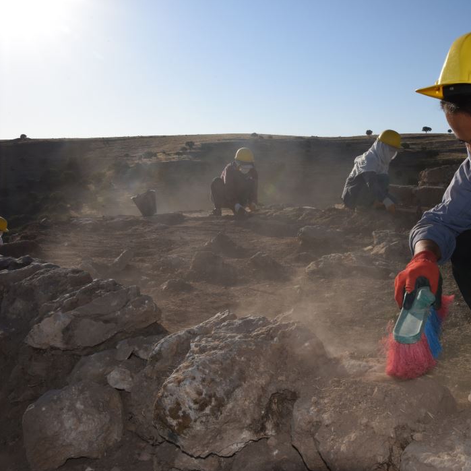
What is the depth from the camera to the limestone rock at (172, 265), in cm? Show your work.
Edges: (153, 267), (186, 261)
Real size across the view ≈ 33.7 cm
Size in the image = √((186 − 153)² + (267 − 261)²) = 34 px
Focal length ≈ 500 px
Distance = focal length × real size / size in the image = 500 × 33.7 / 34 = 495.6 cm
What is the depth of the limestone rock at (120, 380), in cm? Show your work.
Edges: (106, 379), (133, 379)
Real size across the view ≈ 13.7 cm
Size in the image = 133 − 106 = 27 px
Distance = focal length × real size / size in the image = 500 × 13.7 / 27 = 253.7 cm
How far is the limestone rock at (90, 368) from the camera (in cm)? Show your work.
Edges: (67, 377), (119, 363)
Real size across the view ≈ 28.4 cm
Size in the image = √((119 − 67)² + (377 − 363)²) = 54 px
Distance = focal length × real size / size in the image = 500 × 28.4 / 54 = 263.0 cm
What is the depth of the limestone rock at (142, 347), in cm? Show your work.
Edges: (117, 342), (161, 339)
Real size across the view ≈ 23.6 cm
Size in the image = √((161 − 117)² + (342 − 339)²) = 44 px
Distance = focal length × real size / size in the image = 500 × 23.6 / 44 = 268.2 cm
